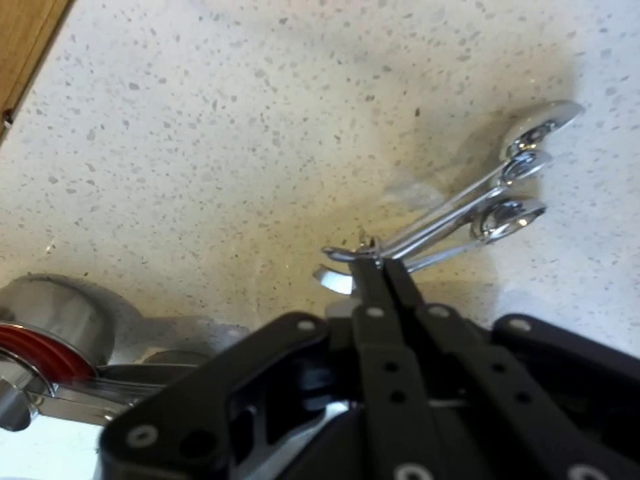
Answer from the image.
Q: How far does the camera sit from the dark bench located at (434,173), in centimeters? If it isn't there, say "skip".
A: skip
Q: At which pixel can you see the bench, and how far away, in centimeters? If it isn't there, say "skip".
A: (225,166), 25.1 cm
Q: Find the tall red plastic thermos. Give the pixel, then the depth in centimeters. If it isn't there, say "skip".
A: skip
